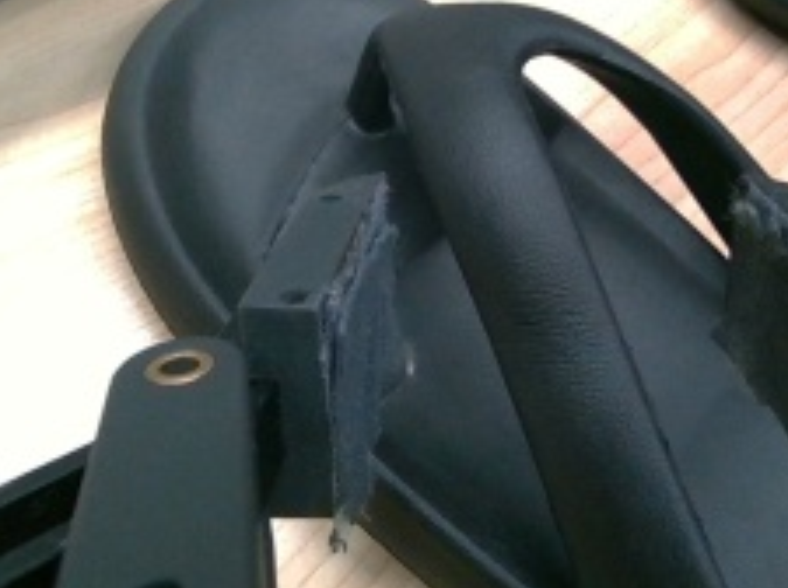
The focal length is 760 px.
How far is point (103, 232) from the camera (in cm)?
17.6
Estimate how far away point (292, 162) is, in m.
0.184
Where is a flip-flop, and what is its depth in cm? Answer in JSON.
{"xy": [597, 505], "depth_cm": 9.1}
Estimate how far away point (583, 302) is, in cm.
10.0
